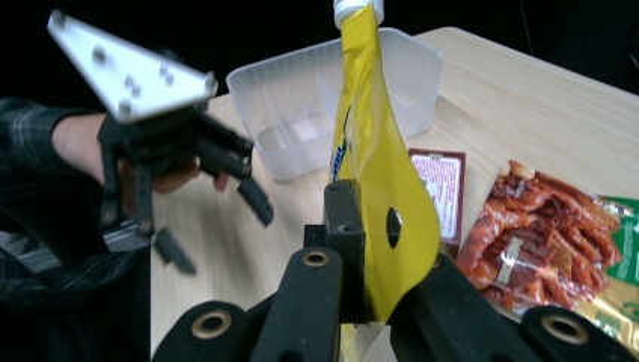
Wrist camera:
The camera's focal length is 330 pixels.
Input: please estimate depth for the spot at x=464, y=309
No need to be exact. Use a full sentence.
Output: In camera coordinates, the spot at x=464, y=309 has a depth of 6 centimeters.
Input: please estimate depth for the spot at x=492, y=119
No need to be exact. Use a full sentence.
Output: In camera coordinates, the spot at x=492, y=119 has a depth of 41 centimeters.
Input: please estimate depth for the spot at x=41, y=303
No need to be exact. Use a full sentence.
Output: In camera coordinates, the spot at x=41, y=303 has a depth of 30 centimeters.
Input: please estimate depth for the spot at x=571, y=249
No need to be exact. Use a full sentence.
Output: In camera coordinates, the spot at x=571, y=249 has a depth of 26 centimeters.
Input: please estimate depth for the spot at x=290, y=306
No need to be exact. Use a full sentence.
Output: In camera coordinates, the spot at x=290, y=306 has a depth of 6 centimeters.
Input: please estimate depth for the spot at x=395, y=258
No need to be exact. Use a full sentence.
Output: In camera coordinates, the spot at x=395, y=258 has a depth of 7 centimeters.
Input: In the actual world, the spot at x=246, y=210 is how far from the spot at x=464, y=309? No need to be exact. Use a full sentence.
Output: The spot at x=464, y=309 lies at a distance from the spot at x=246, y=210 of about 32 centimeters.
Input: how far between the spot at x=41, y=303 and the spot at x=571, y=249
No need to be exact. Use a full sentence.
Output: The spot at x=41, y=303 and the spot at x=571, y=249 sit about 46 centimeters from each other.
